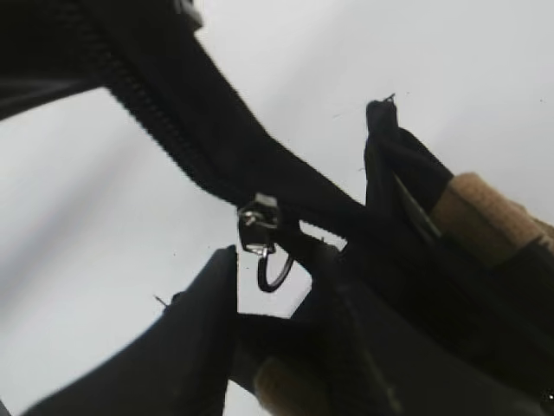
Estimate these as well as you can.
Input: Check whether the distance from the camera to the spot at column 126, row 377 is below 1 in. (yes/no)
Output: No.
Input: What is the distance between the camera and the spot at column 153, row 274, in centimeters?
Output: 33.7 cm.
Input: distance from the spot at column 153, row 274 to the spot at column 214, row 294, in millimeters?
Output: 264 mm.
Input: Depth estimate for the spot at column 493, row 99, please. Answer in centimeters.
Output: 31.9 cm.
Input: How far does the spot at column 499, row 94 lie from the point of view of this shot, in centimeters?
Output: 31.9 cm.
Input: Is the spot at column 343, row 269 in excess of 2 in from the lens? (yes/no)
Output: Yes.
